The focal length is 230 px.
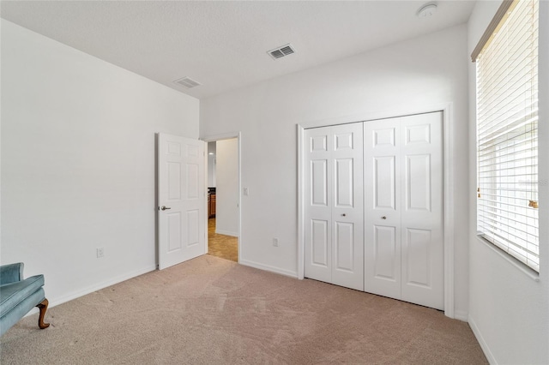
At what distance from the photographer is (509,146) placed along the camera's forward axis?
1421mm

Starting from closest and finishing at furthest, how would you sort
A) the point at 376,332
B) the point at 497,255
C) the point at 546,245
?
the point at 546,245 → the point at 497,255 → the point at 376,332

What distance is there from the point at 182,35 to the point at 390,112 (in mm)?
2276

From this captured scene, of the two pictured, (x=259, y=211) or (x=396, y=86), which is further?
(x=259, y=211)

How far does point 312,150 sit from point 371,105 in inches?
32.6

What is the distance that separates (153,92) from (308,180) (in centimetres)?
258

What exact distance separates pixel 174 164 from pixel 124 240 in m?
1.24

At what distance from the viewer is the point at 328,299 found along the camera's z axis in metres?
2.48

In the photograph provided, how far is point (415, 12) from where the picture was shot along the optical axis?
2012 mm

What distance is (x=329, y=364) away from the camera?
160cm

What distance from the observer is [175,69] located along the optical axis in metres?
3.02

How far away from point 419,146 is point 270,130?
1.83m

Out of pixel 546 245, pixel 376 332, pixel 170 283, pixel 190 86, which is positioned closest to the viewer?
pixel 546 245

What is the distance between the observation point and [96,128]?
2.76 m

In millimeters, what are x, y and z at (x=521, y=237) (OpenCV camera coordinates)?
(1387, 311, 1300)

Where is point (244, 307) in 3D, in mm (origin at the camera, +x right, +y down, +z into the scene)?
(-300, 1265, 2342)

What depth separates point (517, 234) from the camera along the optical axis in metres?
1.38

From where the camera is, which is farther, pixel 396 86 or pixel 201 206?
pixel 201 206

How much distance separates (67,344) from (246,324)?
140cm

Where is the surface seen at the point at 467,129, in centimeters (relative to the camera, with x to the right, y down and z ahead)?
(176, -48, 210)

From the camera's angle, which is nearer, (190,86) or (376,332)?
(376,332)

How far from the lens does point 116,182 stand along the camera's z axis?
116 inches

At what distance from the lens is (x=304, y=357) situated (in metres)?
1.67
